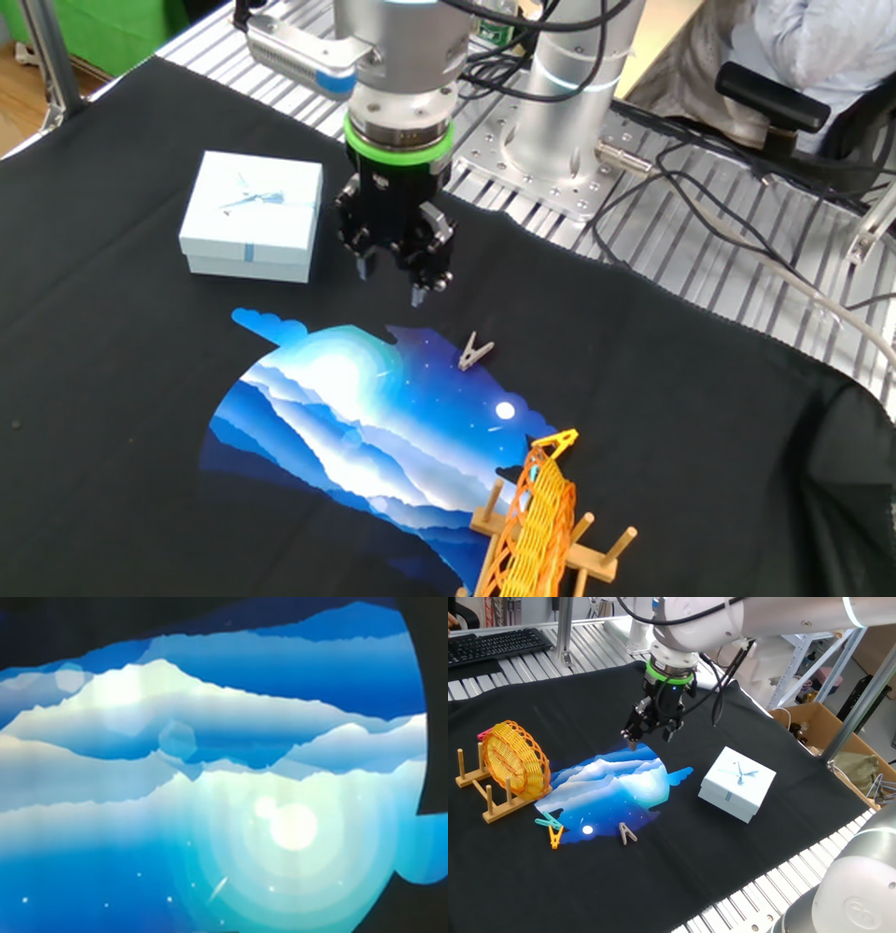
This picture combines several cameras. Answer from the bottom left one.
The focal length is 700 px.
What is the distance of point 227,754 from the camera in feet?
1.454

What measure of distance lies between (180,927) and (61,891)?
0.258 ft

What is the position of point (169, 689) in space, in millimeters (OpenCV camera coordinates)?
(-35, -47, 444)

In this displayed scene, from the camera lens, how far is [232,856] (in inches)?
17.41

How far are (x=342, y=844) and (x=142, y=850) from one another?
12.5 centimetres

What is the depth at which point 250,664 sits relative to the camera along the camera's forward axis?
1.457 feet

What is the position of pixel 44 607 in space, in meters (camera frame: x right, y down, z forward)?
(-0.114, -0.100, 0.445)

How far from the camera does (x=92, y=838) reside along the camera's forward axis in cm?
44.4

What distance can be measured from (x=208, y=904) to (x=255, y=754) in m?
0.099

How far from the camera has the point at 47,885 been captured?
0.444m

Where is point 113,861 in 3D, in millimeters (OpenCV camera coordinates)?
(-70, 61, 443)

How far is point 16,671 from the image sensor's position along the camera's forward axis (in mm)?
445

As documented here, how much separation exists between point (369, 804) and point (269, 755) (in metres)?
0.069

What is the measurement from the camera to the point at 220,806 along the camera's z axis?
1.453 ft

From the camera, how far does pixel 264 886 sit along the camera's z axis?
0.442 meters

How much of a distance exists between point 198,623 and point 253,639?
0.036 meters

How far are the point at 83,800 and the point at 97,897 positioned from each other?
62 mm

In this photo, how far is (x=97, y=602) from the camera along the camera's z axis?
445mm
